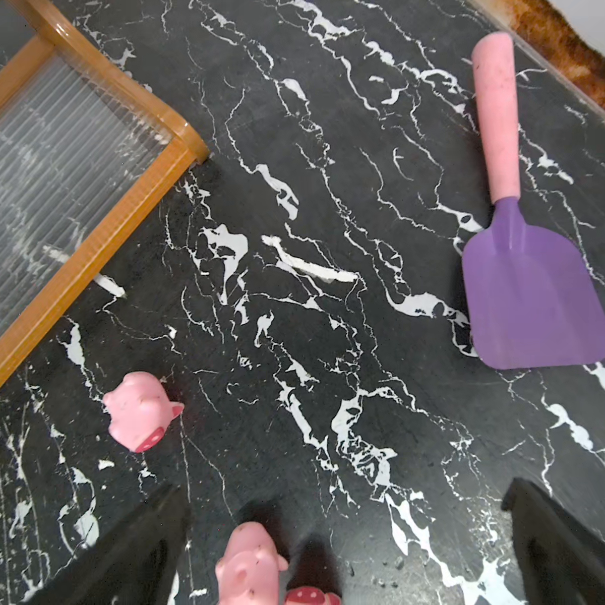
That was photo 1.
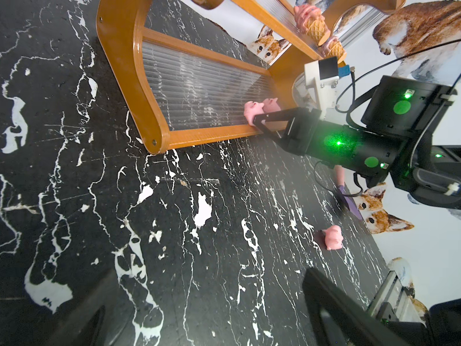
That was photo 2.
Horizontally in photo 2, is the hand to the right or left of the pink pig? Left
